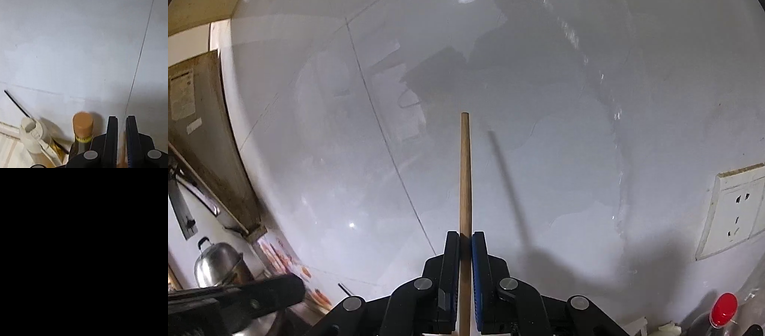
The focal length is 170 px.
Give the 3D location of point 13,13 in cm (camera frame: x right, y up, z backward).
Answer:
(-10.0, 9.1, -20.6)

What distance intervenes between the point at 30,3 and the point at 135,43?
0.461ft

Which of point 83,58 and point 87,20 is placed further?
point 83,58

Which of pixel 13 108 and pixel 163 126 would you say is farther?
pixel 13 108

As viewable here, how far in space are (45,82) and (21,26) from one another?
10.4 centimetres

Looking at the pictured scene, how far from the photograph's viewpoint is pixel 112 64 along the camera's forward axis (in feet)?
0.74

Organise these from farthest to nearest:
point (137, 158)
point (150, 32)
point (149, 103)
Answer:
point (149, 103) → point (150, 32) → point (137, 158)

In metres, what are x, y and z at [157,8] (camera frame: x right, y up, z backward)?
(0.075, 0.081, -0.158)

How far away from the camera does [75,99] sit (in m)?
0.30

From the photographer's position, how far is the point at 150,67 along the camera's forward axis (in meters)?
0.21

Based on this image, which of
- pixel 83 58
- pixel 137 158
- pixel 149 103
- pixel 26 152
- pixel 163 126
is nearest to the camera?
pixel 137 158

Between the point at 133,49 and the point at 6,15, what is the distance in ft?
0.59

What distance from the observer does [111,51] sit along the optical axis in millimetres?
212

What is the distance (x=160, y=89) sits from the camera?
0.24m

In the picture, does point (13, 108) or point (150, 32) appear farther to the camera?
point (13, 108)

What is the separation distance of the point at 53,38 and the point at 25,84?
0.12 m

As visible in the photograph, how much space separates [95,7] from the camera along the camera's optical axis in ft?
0.58

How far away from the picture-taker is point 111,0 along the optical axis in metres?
0.17

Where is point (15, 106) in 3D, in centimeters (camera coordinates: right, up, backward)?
(-15.8, -5.1, -36.9)

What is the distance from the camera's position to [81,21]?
0.635 ft

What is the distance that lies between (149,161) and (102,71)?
0.18 m

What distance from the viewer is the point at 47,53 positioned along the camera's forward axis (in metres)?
0.24
